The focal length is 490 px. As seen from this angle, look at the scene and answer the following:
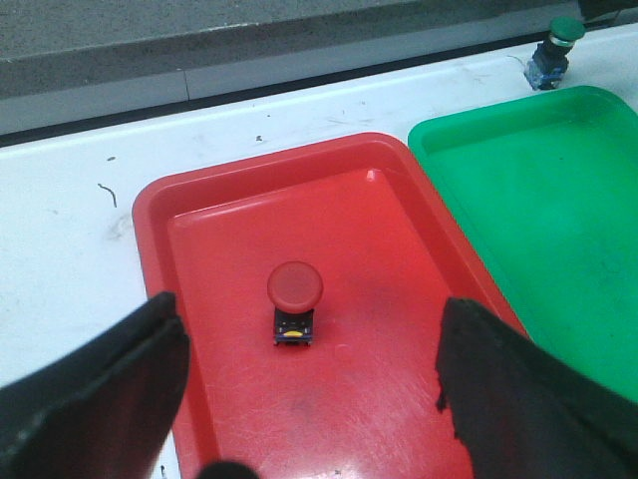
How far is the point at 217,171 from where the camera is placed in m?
0.445

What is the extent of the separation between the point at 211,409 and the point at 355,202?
0.729 ft

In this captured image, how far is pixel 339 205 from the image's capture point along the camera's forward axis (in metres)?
0.466

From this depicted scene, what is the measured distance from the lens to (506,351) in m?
0.086

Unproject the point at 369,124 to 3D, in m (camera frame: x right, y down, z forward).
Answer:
(0.055, -0.103, 0.541)

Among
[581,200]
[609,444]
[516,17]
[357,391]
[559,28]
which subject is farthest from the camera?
[516,17]

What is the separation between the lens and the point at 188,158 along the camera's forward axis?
0.495m

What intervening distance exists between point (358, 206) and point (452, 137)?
13.3 cm

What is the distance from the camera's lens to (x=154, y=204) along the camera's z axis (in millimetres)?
424

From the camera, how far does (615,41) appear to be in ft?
2.168

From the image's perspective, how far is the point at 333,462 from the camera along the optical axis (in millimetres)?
334

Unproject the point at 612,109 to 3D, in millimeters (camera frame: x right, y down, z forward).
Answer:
(325, -120, 547)

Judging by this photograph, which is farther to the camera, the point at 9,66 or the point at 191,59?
the point at 191,59

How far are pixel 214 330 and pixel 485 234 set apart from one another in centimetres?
25.9

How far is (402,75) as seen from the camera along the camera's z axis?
1.954ft

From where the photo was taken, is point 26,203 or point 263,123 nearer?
point 26,203

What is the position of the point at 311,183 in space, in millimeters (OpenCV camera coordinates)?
(-8, -34, 479)

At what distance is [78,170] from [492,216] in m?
0.402

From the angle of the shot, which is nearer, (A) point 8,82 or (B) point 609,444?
(B) point 609,444

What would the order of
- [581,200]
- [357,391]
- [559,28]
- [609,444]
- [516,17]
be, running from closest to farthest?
1. [609,444]
2. [357,391]
3. [581,200]
4. [559,28]
5. [516,17]

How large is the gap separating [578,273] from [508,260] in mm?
61

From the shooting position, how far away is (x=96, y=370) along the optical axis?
0.075 meters

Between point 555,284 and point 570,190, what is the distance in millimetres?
119
